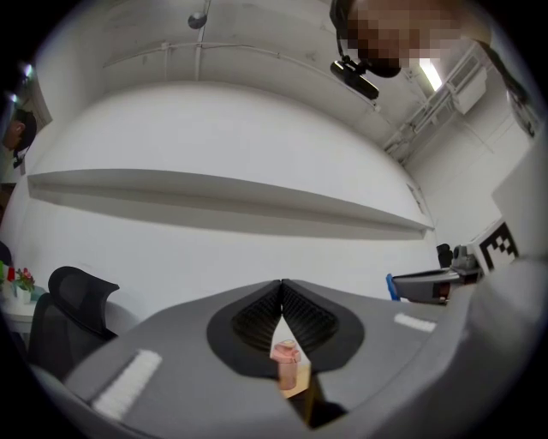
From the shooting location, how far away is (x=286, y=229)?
0.637 metres

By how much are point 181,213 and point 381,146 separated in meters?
3.012

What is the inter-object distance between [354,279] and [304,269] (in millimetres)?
342

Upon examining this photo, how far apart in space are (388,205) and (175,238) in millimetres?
1366

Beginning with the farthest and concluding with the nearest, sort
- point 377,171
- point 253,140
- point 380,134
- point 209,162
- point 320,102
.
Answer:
point 380,134, point 320,102, point 377,171, point 253,140, point 209,162

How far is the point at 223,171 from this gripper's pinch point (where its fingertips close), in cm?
47.4

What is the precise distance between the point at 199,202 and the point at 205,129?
389mm

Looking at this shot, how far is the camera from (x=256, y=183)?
1.634 feet

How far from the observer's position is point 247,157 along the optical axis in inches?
21.22

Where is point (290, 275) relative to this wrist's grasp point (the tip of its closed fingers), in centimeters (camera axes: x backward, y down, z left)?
(-43.2, 20.1, -5.8)

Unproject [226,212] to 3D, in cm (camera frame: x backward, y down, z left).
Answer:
(-57.3, -2.8, 22.8)

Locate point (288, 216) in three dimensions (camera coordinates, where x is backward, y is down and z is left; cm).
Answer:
(-67.6, -0.9, -6.9)

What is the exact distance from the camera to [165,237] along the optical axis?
434mm

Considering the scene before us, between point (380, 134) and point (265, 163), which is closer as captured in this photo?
point (265, 163)

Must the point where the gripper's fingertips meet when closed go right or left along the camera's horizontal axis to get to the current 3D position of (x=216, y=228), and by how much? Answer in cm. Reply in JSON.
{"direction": "left", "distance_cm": 26.5}

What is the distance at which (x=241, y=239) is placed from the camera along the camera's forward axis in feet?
1.782

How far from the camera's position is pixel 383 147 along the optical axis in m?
1.832

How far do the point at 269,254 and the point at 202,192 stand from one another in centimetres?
40.5

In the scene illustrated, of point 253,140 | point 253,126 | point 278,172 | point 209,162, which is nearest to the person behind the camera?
point 209,162

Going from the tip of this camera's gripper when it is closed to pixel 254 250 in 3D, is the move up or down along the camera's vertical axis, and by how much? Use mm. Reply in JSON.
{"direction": "down", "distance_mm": 87}

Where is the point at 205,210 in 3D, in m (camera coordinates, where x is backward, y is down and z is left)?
(-0.542, -0.035, 0.316)

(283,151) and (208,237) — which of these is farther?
(283,151)

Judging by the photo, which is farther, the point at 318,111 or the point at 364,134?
the point at 364,134

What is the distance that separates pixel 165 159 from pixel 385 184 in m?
1.624

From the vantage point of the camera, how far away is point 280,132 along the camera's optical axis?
738mm

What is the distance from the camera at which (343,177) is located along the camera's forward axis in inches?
29.00

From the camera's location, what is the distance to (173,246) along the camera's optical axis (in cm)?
43.3
